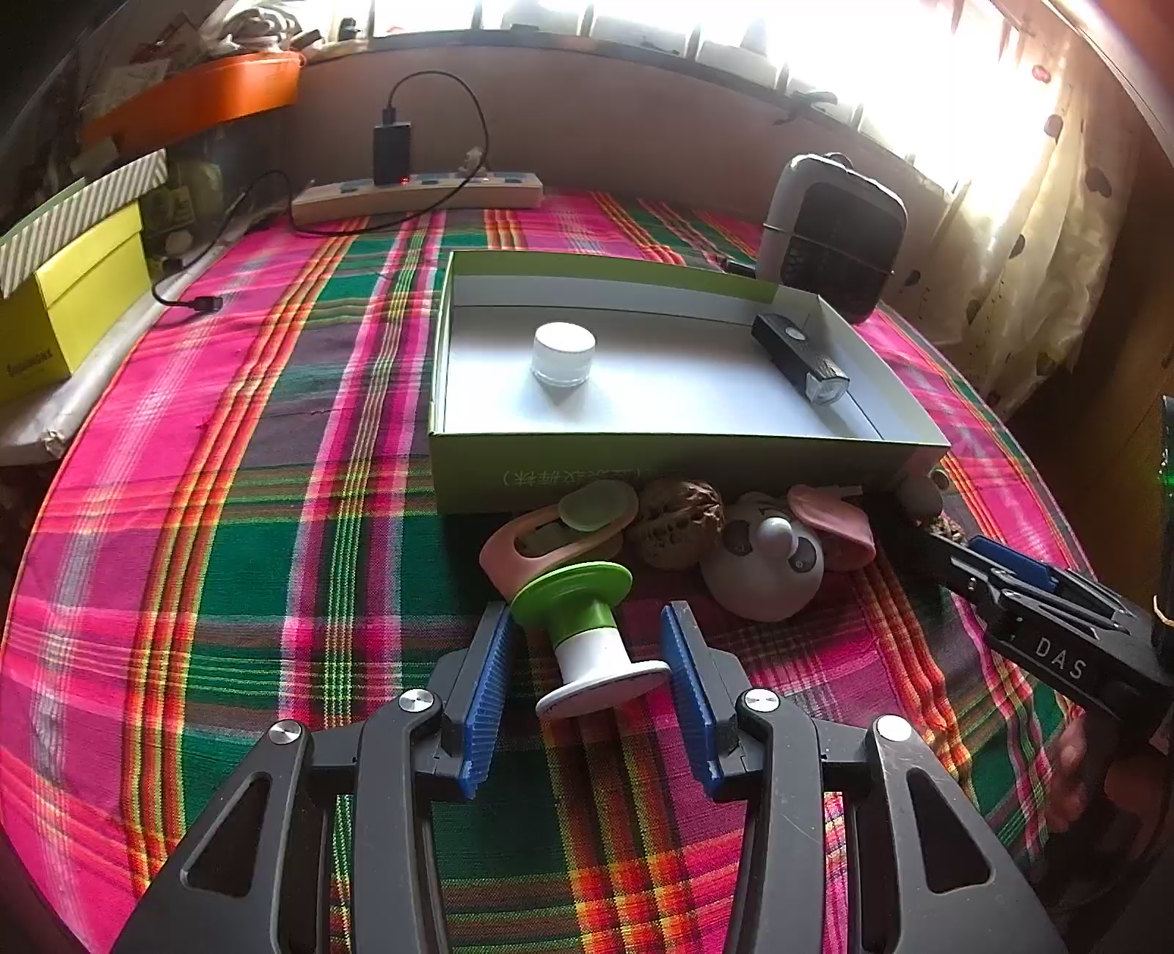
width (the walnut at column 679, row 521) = 26 millimeters
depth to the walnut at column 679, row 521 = 130 millimeters
